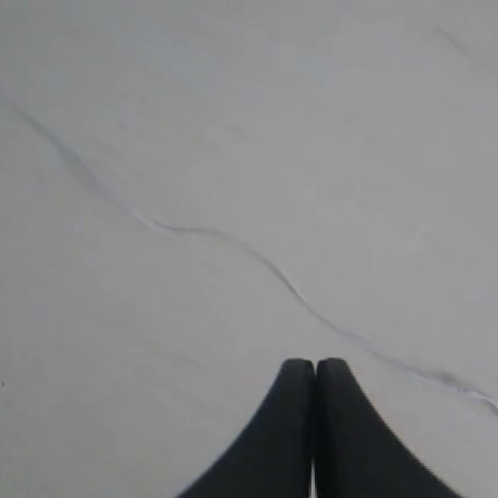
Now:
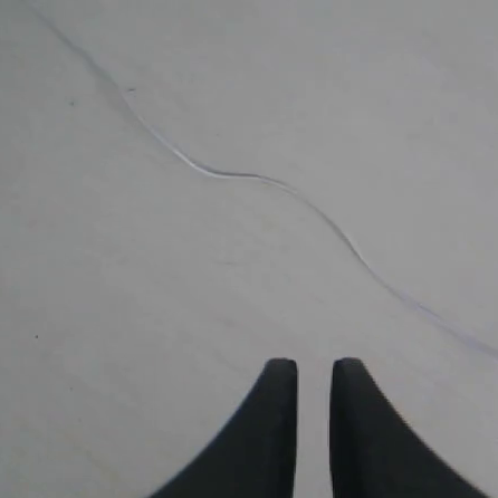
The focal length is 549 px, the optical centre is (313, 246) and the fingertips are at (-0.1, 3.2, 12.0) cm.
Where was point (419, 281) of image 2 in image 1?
[349, 312]
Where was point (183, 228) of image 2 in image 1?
[140, 279]
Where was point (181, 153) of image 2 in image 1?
[137, 212]
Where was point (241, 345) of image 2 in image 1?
[196, 380]
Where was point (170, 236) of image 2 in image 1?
[128, 286]
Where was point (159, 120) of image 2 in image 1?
[116, 185]
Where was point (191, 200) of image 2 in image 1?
[147, 253]
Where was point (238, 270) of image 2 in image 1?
[191, 314]
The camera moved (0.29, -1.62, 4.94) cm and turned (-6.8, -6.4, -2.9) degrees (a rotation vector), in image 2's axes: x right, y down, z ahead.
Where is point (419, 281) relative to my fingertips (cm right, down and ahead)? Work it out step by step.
Match in image 1: (349, 312)
Lens distortion: small
Without the rotation = (349, 312) rotated by (6.8, 6.4, 2.9) degrees = (409, 250)
Parallax in y = 250 - 281 = -31 px
Pixels from centre = 250 - 246 = 4 px
Depth = (focal length * move down - pixels from centre * move ahead) / parallax = (549 * (-1.62) - 4 * 4.94) / (-31) = (-889.38 - 19.76) / (-31) = -909.14 / (-31) = 29.3 cm
Right of the camera = (x - centre x) * depth / focal length = (419 - 313) * 29.3 / 549 = 5.7 cm
Down from the camera = (y - centre y) * depth / focal length = (281 - 246) * 29.3 / 549 = 1.9 cm
From the fingertips = (right, down, depth) - fingertips = (5.7, 1.9, 29.3) - (-0.1, 3.2, 12.0) = (5.8, -1.3, 17.3) cm
Would the fingertips close on that exact spot? no
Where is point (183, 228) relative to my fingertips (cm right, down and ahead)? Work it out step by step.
Match in image 1: (140, 279)
Lens distortion: small
Without the rotation = (140, 279) rotated by (6.8, 6.4, 2.9) degrees = (206, 207)
Parallax in x = 206 - 183 = 23 px
Pixels from centre = 206 - 313 = -107 px
Depth = (focal length * move right - pixels from centre * move ahead) / parallax = (549 * 0.29 - (-107) * 4.94) / 23 = (159.21 - (-528.58)) / 23 = 687.79 / 23 = 29.9 cm
Right of the camera = (x - centre x) * depth / focal length = (183 - 313) * 29.9 / 549 = -7.1 cm
Down from the camera = (y - centre y) * depth / focal length = (228 - 246) * 29.9 / 549 = -1.0 cm
From the fingertips = (right, down, depth) - fingertips = (-7.1, -1.0, 29.9) - (-0.1, 3.2, 12.0) = (-7.0, -4.2, 17.9) cm
Would the fingertips close on that exact spot? no
